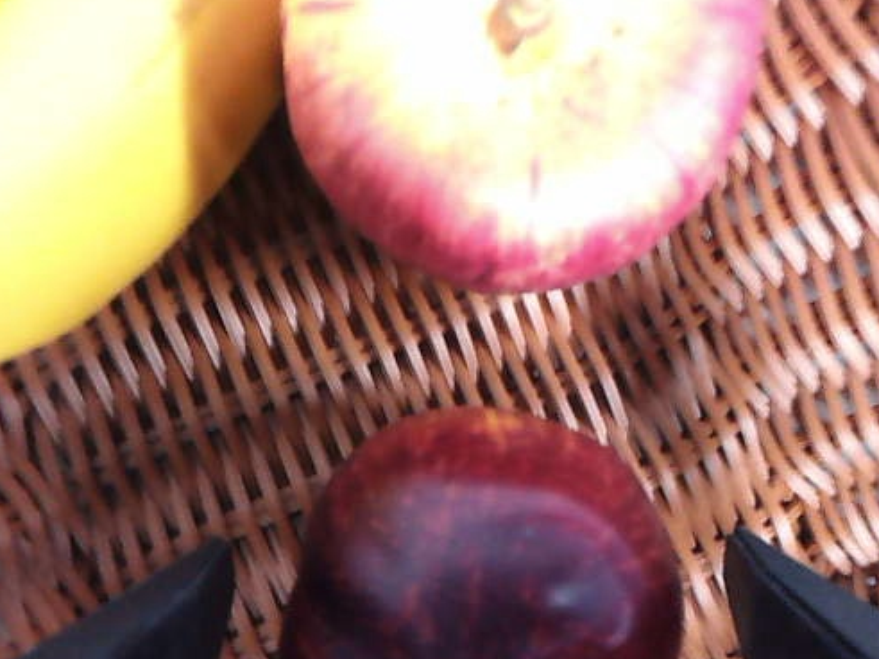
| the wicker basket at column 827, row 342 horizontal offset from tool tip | Right by 6.2cm |
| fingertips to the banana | 8.2cm |
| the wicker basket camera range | 14.8cm |
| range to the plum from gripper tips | 2.4cm |
